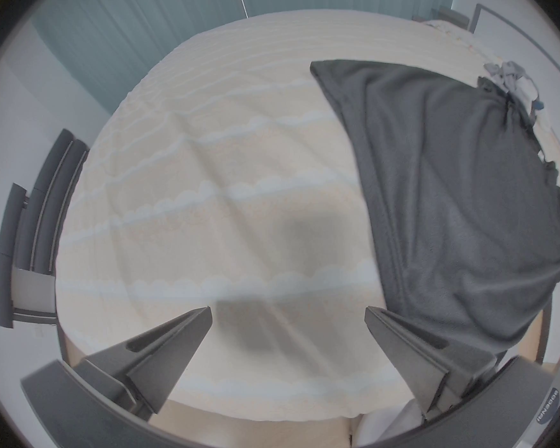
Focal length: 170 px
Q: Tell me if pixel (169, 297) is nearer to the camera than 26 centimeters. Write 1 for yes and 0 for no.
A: 1
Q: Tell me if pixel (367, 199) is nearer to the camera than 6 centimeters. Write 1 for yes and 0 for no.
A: 0
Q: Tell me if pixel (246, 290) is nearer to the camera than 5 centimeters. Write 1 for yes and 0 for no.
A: 0
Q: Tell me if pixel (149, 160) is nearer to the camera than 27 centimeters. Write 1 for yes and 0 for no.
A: 1
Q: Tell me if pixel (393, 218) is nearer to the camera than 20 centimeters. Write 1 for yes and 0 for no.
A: 1
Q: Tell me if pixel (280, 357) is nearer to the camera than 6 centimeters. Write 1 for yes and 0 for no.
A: 0
